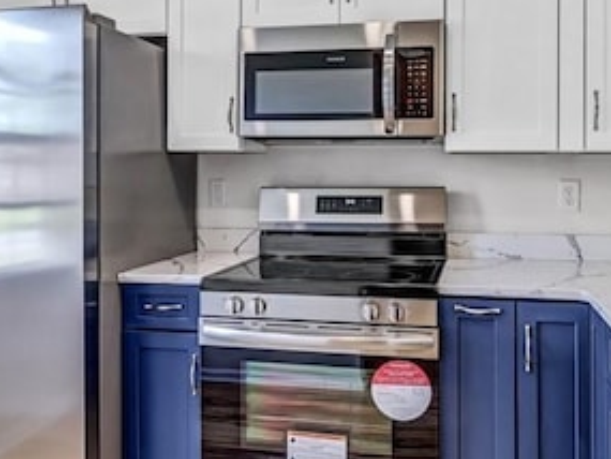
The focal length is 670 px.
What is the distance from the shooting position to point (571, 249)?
8.37ft

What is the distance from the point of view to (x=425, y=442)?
6.84 feet

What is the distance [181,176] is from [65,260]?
0.77 metres

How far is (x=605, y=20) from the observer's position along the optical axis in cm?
226

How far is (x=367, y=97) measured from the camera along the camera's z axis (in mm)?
2378

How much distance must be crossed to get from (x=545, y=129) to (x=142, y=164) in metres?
1.46

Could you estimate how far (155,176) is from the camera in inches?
102

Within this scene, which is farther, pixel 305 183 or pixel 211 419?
pixel 305 183

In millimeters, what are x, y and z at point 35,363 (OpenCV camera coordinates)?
(-868, 428, 2236)

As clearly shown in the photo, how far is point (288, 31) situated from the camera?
2.46 meters

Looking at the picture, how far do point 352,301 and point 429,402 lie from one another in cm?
39

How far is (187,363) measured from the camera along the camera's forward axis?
233cm

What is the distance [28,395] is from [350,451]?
3.46ft

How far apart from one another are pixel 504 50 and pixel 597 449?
1.34m

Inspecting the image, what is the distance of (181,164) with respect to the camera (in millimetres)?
2825

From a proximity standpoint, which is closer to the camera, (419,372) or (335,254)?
(419,372)

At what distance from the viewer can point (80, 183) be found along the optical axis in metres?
2.14

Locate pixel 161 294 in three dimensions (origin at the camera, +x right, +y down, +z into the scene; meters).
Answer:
(-0.49, 0.22, 2.34)

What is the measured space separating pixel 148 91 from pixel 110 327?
883 millimetres

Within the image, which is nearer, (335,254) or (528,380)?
(528,380)

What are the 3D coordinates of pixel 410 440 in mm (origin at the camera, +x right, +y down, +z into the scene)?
(326, 646, 2091)
